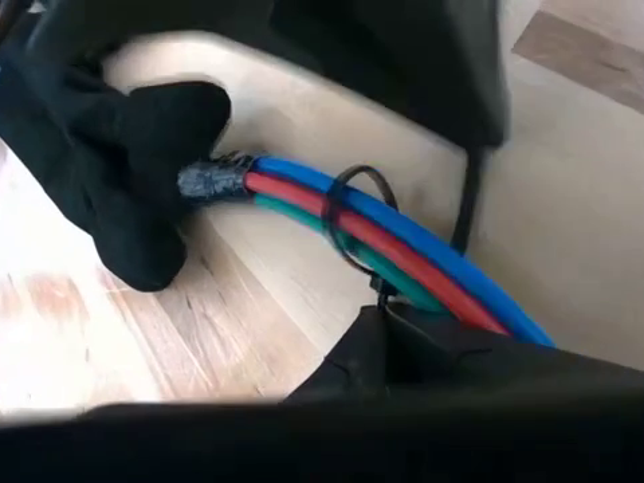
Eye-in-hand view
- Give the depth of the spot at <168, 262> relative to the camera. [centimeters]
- Depth: 17.5 cm.
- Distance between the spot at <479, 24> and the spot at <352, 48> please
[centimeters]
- Straight line: 2.5 cm.
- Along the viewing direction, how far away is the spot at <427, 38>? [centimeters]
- The camera is 7.7 cm from the spot at <427, 38>.
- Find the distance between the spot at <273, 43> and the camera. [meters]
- About 0.081 m from the camera.
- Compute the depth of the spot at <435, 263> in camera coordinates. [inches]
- It's roughly 3.7 in from the lens.
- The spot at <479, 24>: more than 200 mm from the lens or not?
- no
